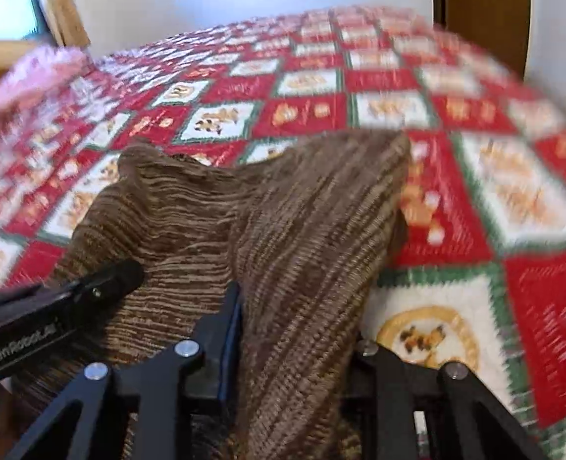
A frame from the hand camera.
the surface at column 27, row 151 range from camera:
16.5 inches
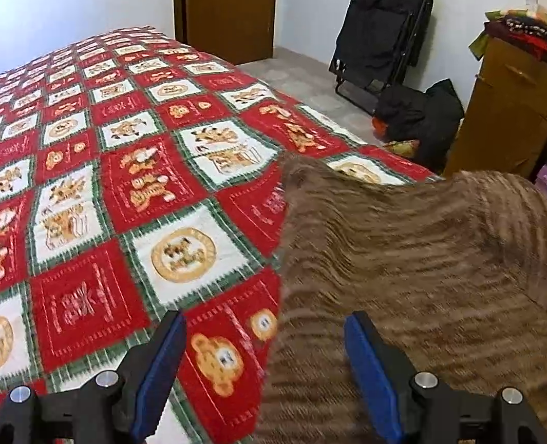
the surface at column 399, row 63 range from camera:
56.4 inches
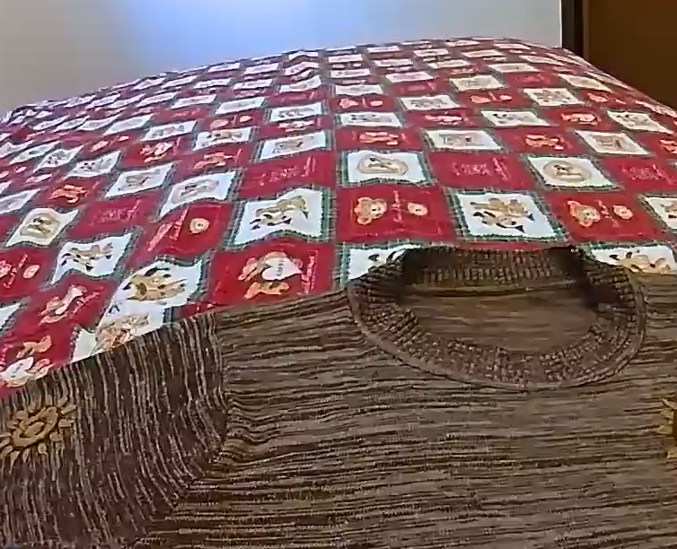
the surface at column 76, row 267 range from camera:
17.4 inches
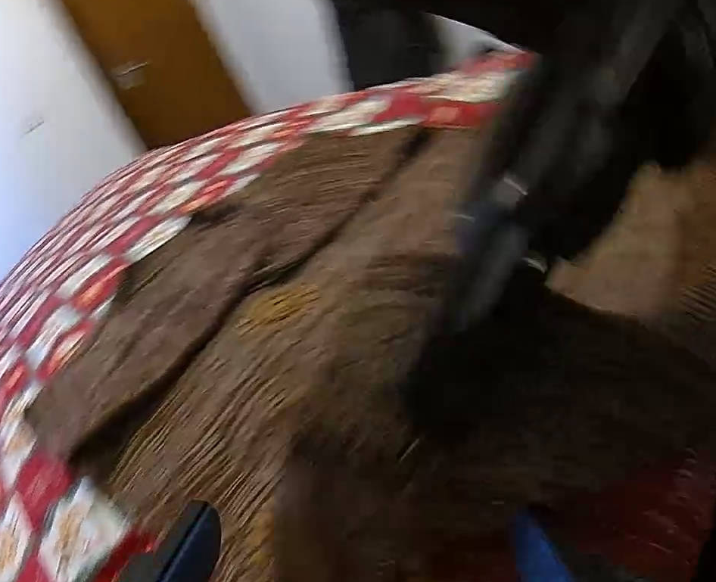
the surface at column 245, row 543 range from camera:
7.5 inches
